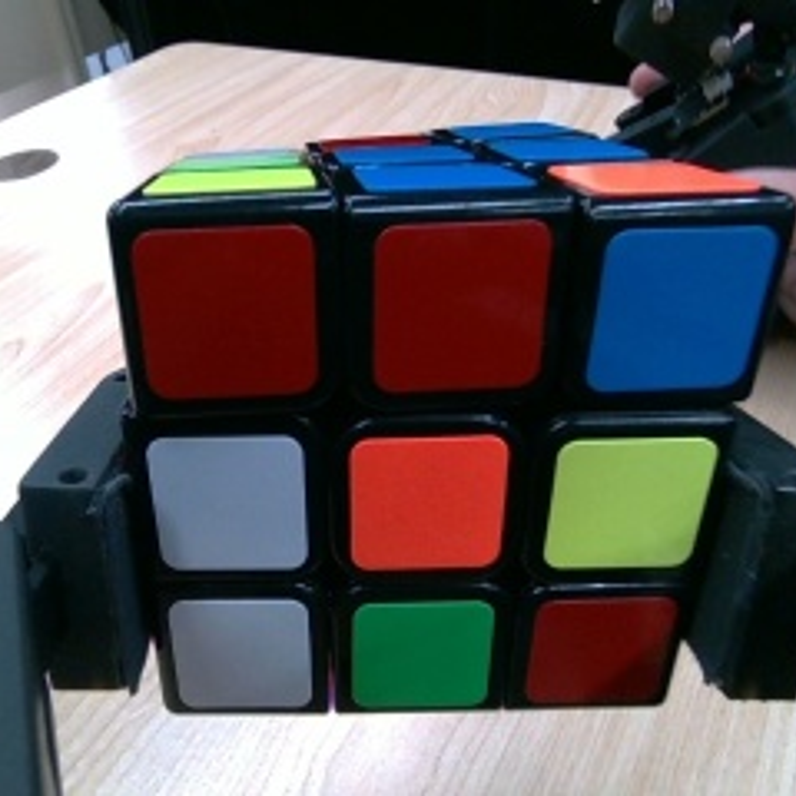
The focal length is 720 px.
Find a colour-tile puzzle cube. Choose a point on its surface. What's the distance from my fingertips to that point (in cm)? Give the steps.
Where the fingertips would meet: at (385, 410), depth ≈ 11.2 cm
Colour-tile puzzle cube: at (446, 313), depth ≈ 7.0 cm
Forward = object depth - fingertip depth = 7.0 - 11.2 = -4.2 cm
Right of the fingertips ≈ 0.2 cm
Down from the fingertips ≈ -1.0 cm
Total distance = sqrt(forward^2 + right^2 + down^2) = sqrt((-4.2)^2 + 0.2^2 + (-1.0)^2) = 4.3 cm
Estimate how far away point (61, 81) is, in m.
1.79
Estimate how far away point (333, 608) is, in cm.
8.4
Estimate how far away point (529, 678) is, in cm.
8.5
